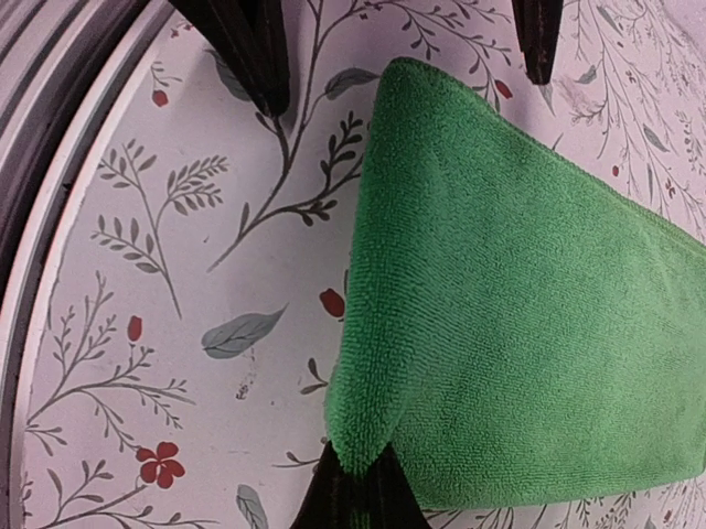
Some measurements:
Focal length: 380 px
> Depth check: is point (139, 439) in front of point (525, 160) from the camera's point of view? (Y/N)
Y
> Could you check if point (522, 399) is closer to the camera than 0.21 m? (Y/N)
Y
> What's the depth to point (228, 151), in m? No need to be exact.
Roughly 0.13 m
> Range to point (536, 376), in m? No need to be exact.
Roughly 0.14 m
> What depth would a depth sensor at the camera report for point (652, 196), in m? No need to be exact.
Roughly 0.18 m
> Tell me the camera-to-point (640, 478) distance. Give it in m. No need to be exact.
Roughly 0.14 m
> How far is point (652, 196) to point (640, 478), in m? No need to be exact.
Roughly 0.17 m
